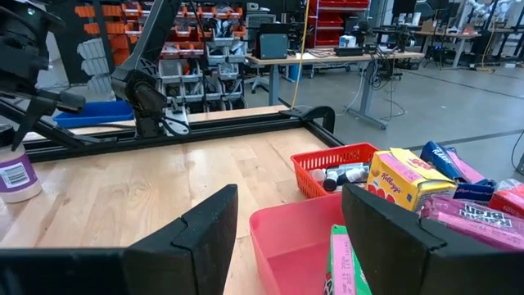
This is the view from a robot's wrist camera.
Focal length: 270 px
<question>In this image, how far are the gripper's fingertips from the red tray seen at column 290, row 226?</question>
<answer>0.207 meters</answer>
<question>Which is the closer one to the gripper tips, the yellow box seen at column 404, row 180 or the green box seen at column 346, row 282?</question>
<answer>the green box</answer>
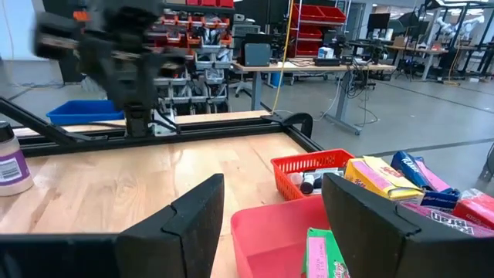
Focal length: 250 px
<question>In this image, how far are the gripper's fingertips from the red tray seen at column 270, row 227?</question>
<answer>0.215 meters</answer>
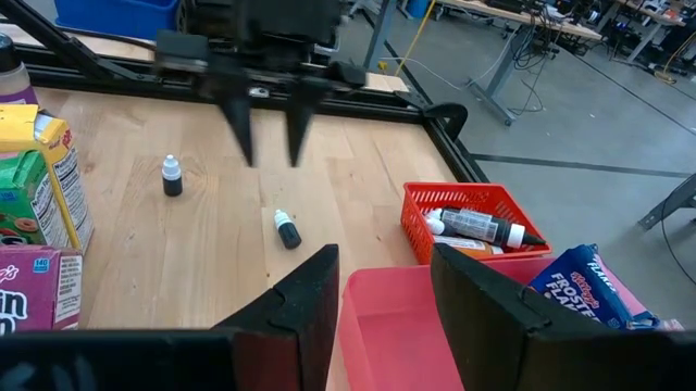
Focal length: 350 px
<question>In this image, how far are the gripper's fingertips from the yellow box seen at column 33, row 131?</question>
<answer>0.259 meters</answer>
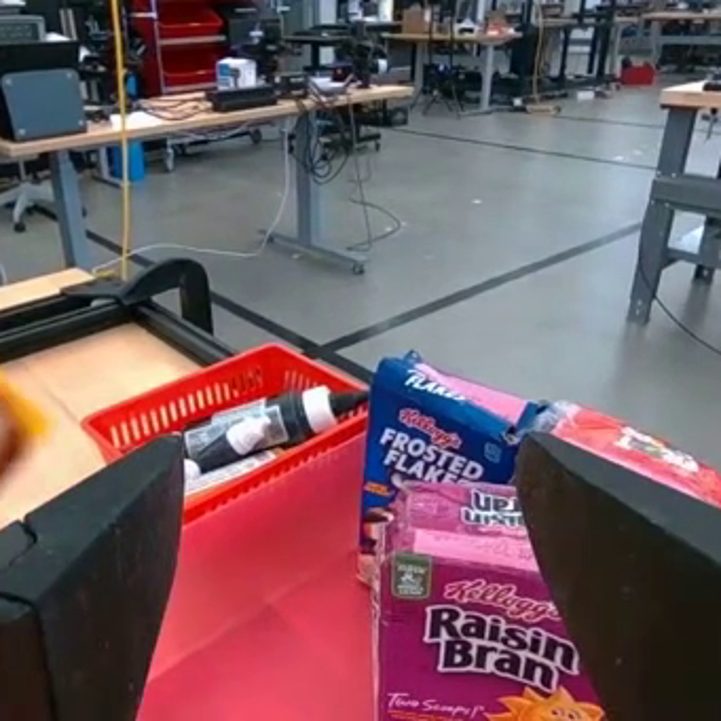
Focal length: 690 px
<question>In this image, how far are the gripper's fingertips from the pink Raisin Bran box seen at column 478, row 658?</question>
<answer>0.141 meters</answer>
